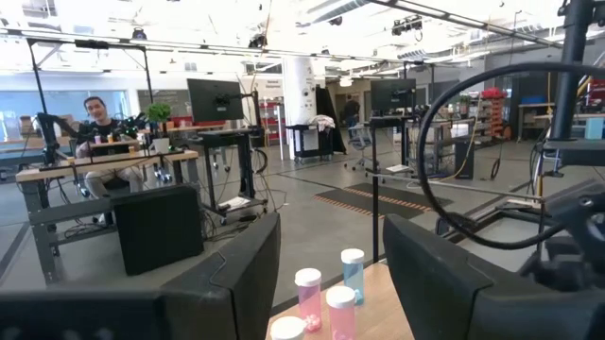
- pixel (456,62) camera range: 4.77 m
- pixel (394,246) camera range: 0.10 m
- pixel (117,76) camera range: 4.06 m
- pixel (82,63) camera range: 3.87 m
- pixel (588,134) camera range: 0.85 m
